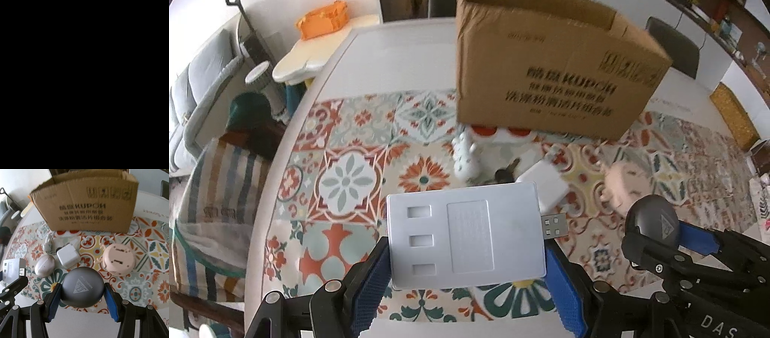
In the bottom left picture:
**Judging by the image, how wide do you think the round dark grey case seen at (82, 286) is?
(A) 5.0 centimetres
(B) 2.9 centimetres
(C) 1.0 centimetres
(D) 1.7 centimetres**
A

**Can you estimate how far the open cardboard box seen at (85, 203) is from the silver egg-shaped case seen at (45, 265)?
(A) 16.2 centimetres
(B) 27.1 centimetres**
A

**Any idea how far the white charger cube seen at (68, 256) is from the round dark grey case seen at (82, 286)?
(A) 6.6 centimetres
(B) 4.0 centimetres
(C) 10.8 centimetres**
C

